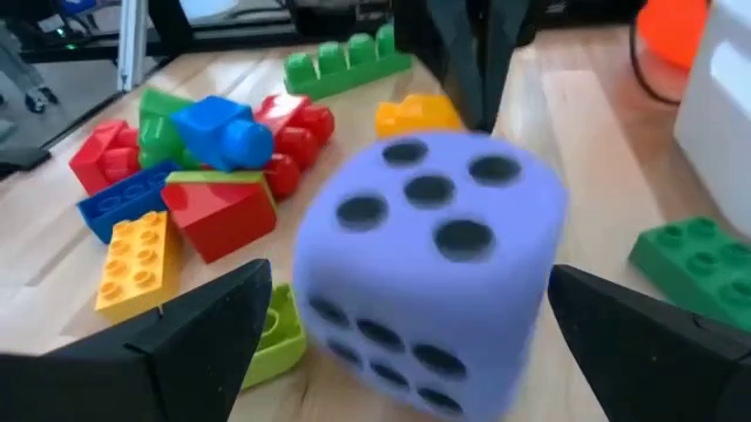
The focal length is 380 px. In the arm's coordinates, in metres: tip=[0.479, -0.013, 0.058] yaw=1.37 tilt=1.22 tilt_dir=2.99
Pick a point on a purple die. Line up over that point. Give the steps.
Purple die: pixel (428, 235)
Where the gripper would land: (413, 277)
Gap right in the picture ≈ 0.005 m
Gap up in the picture ≈ 0.006 m
Picture right, in the arm's axes = (cos(yaw), sin(yaw)) = (cos(1.37), sin(1.37)) = (0.199, 0.980)
Picture up, in the arm's axes = (-sin(yaw), cos(yaw)) = (-0.980, 0.199)
Move = gap right * picture right + gap up * picture up = 0.005 * (0.199, 0.980) + 0.006 * (-0.980, 0.199) = (-0.005, 0.006) m
Target = tip + move = (0.479, -0.013) + (-0.005, 0.006) = (0.474, -0.007) m
Length of the move = sqrt((-0.005)^2 + 0.006^2) = 0.008 m
Lined up before moving (within 0.02 m)? 0.008 < 0.02, so yes
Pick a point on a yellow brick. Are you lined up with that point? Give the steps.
Yellow brick: pixel (142, 265)
Where the gripper would land: (413, 277)
Gap right in the picture ≈ -0.141 m
Gap up in the picture ≈ 0.062 m
Picture right, in the arm's axes = (cos(yaw), sin(yaw)) = (cos(1.37), sin(1.37)) = (0.199, 0.980)
Picture up, in the arm's axes = (-sin(yaw), cos(yaw)) = (-0.980, 0.199)
Move = gap right * picture right + gap up * picture up = -0.141 * (0.199, 0.980) + 0.062 * (-0.980, 0.199) = (-0.089, -0.126) m
Target = tip + move = (0.479, -0.013) + (-0.089, -0.126) = (0.390, -0.139) m
Length of the move = sqrt((-0.089)^2 + (-0.126)^2) = 0.154 m
Lined up (within 0.02 m)? 0.154 >= 0.02, so no
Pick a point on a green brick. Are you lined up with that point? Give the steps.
Green brick: pixel (377, 60)
Where the gripper would land: (413, 277)
Gap right in the picture ≈ -0.016 m
Gap up in the picture ≈ 0.304 m
Picture right, in the arm's axes = (cos(yaw), sin(yaw)) = (cos(1.37), sin(1.37)) = (0.199, 0.980)
Picture up, in the arm's axes = (-sin(yaw), cos(yaw)) = (-0.980, 0.199)
Move = gap right * picture right + gap up * picture up = -0.016 * (0.199, 0.980) + 0.304 * (-0.980, 0.199) = (-0.301, 0.045) m
Target = tip + move = (0.479, -0.013) + (-0.301, 0.045) = (0.178, 0.032) m
Length of the move = sqrt((-0.301)^2 + 0.045^2) = 0.304 m
Lined up (within 0.02 m)? 0.304 >= 0.02, so no
